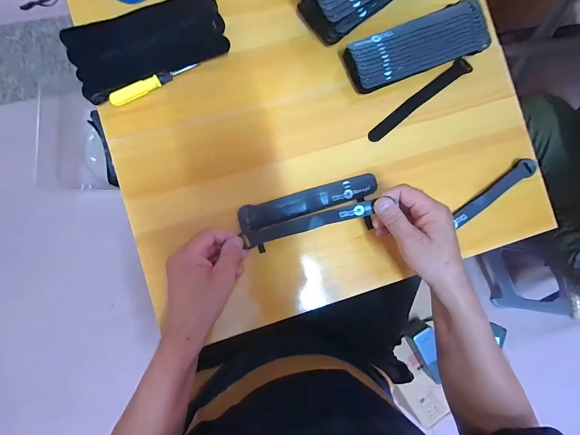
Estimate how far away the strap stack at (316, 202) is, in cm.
38.2
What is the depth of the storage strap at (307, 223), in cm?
35.1
